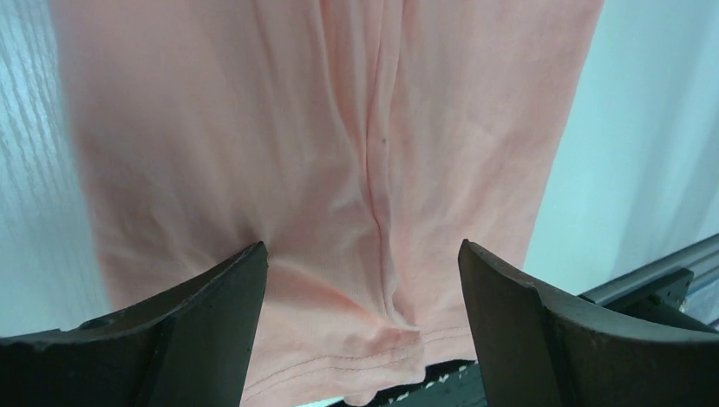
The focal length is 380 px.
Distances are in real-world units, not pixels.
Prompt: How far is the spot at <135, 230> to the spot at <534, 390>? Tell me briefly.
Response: About 12.8 centimetres, straight-line.

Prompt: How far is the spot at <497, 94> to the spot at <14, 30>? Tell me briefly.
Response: About 17.3 centimetres, straight-line.

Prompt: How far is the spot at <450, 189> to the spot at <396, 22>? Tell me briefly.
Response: About 8.1 centimetres, straight-line.

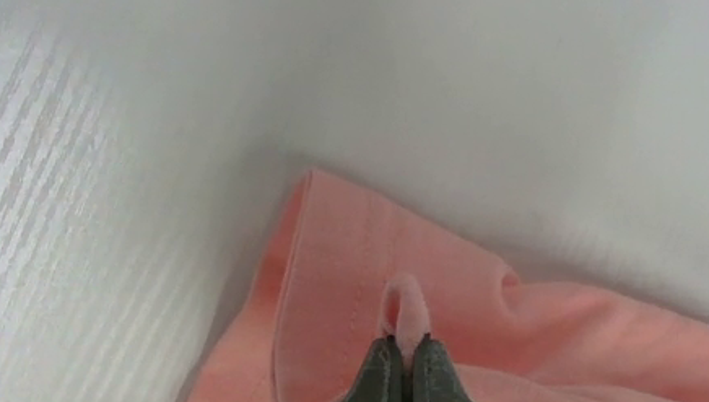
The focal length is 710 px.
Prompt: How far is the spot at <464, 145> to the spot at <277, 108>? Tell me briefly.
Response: About 5.7 centimetres, straight-line.

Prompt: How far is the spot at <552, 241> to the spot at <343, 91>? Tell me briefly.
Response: About 8.5 centimetres, straight-line.

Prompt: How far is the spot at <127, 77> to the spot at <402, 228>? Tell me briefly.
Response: About 8.4 centimetres, straight-line.

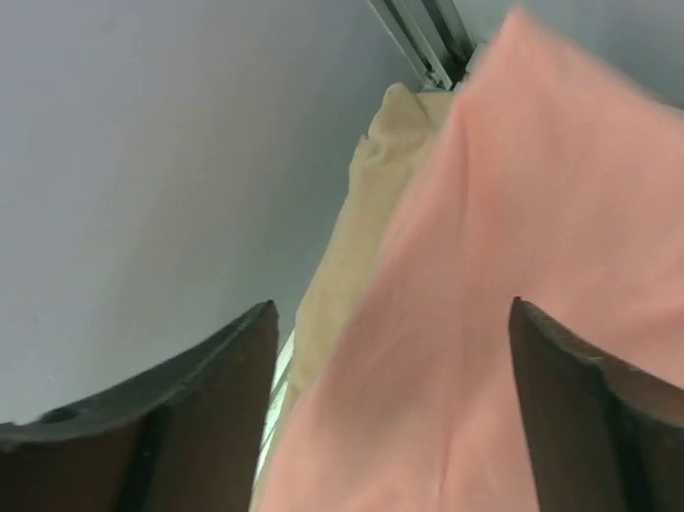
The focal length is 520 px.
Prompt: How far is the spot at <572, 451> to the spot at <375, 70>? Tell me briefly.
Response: About 28.3 centimetres, straight-line.

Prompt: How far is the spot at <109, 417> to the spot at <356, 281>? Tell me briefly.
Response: About 18.1 centimetres, straight-line.

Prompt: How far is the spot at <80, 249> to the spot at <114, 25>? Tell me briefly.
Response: About 9.3 centimetres, straight-line.

